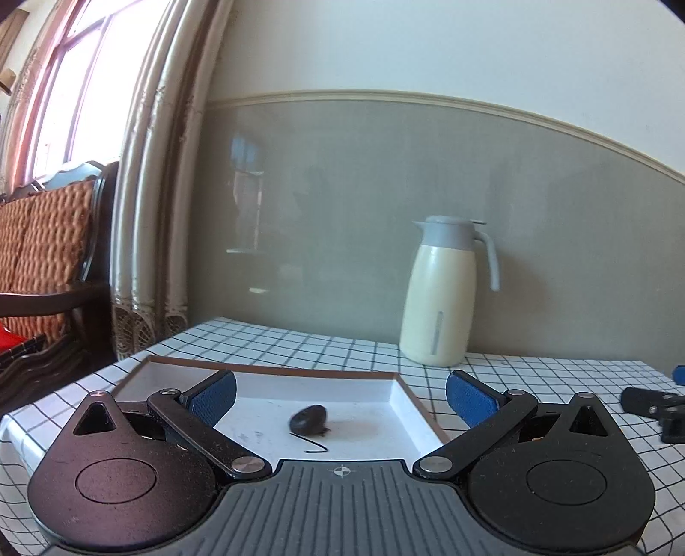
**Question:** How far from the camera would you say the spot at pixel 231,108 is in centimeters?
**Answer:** 70.2 cm

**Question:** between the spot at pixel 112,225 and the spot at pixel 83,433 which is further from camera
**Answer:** The spot at pixel 112,225

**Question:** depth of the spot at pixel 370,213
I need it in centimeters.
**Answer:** 68.4 cm

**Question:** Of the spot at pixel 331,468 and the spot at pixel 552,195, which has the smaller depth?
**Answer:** The spot at pixel 331,468

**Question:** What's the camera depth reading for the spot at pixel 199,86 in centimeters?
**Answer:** 61.3 cm

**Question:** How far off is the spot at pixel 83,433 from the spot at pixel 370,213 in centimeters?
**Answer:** 67.3 cm

